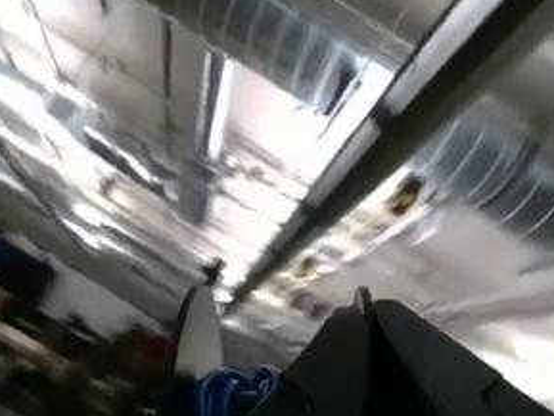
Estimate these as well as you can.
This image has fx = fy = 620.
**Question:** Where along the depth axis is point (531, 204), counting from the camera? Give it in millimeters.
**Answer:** 2636 mm.

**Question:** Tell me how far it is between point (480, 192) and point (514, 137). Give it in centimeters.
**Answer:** 27.9 cm.

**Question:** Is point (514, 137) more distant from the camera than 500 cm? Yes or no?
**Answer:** No.

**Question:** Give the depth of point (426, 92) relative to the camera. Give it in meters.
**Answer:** 1.701 m.

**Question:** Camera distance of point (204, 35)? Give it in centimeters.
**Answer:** 279.5 cm.

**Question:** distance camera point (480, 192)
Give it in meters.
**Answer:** 2.706 m.

